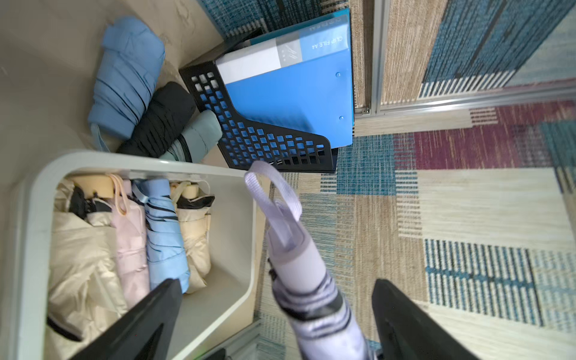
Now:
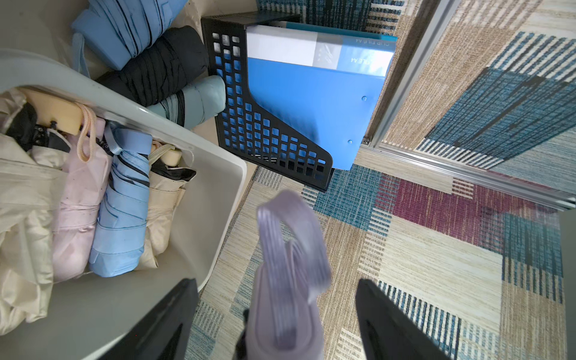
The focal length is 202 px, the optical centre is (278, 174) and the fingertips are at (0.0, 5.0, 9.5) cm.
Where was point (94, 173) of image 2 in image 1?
[134, 222]
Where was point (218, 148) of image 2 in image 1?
[228, 170]
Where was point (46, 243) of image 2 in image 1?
[115, 283]
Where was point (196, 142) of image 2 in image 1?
[206, 170]
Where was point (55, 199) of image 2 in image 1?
[112, 248]
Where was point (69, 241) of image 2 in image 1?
[131, 280]
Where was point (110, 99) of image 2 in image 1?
[128, 161]
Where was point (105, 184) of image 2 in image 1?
[144, 229]
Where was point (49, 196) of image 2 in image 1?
[107, 247]
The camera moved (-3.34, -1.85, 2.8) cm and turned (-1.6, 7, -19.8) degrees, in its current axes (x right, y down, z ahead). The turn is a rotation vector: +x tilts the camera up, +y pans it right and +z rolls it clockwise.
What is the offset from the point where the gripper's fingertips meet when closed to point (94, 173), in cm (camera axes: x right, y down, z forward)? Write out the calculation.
Match in image 1: (134, 222)
Lens distortion: small, but non-square pixels can throw off triangulation
Depth by eye: about 19.6 cm
Right of the camera = (x - centre x) * depth / focal length = (94 - 278) * 19.6 / 202 = -17.9 cm
Down from the camera = (y - centre y) * depth / focal length = (173 - 174) * 19.6 / 202 = -0.1 cm
From the fingertips = (right, down, depth) - fingertips = (-17.9, -0.1, 19.6) - (0.0, 5.0, 9.5) = (-17.9, -5.1, 10.1) cm
Between the fingers? no
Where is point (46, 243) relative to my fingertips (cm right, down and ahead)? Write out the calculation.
Match in image 1: (115, 283)
Lens distortion: small, but non-square pixels can throw off triangulation
Depth by eye: about 16.2 cm
Right of the camera: about -18.7 cm
Down from the camera: about 5.2 cm
From the fingertips = (right, down, depth) - fingertips = (-18.7, 5.2, 16.2) - (0.0, 5.0, 9.5) = (-18.7, 0.2, 6.7) cm
Between the fingers? no
